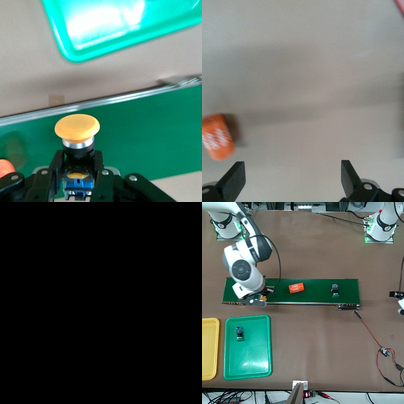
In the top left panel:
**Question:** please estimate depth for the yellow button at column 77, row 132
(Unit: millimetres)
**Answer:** 138 millimetres.

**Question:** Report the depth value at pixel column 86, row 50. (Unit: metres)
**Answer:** 0.266 metres.

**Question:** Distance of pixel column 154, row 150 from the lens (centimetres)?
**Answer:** 26.2 centimetres.

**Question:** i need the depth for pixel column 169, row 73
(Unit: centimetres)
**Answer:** 30.1 centimetres.

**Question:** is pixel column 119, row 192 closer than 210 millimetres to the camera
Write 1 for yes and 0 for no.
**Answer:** 1

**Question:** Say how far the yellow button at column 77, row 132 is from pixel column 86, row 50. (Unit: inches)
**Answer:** 6.6 inches.

